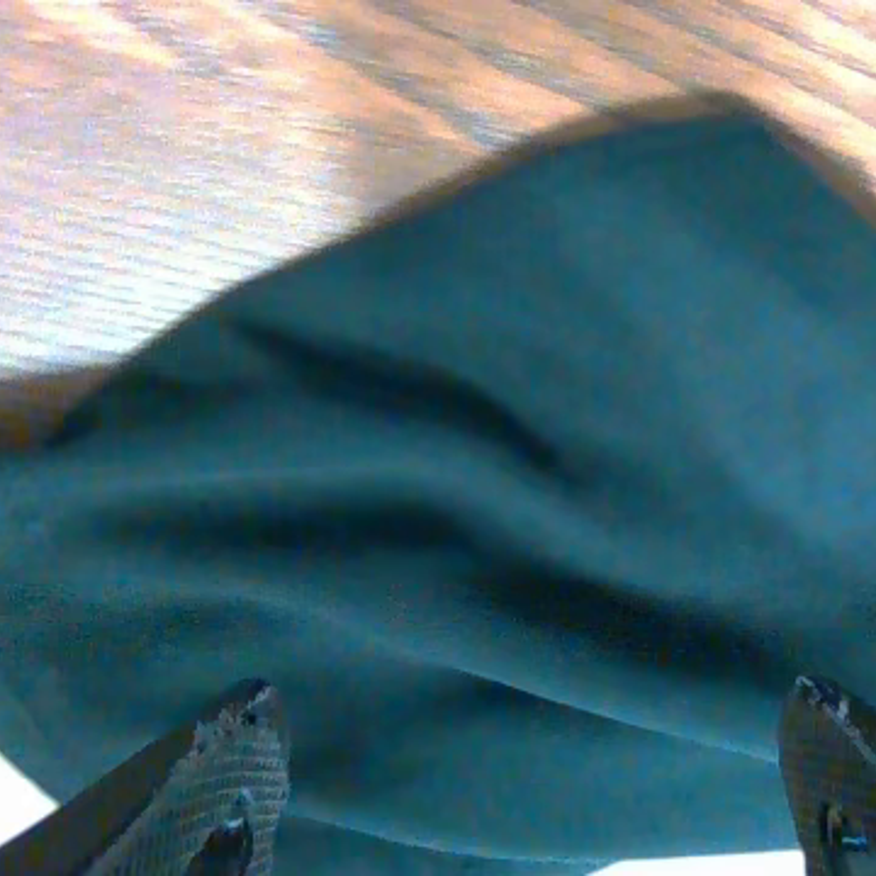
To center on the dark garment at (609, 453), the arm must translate right.
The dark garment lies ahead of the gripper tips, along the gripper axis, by 0.143 metres.
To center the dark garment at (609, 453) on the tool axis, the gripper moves 0.022 metres right and 0.037 metres down.
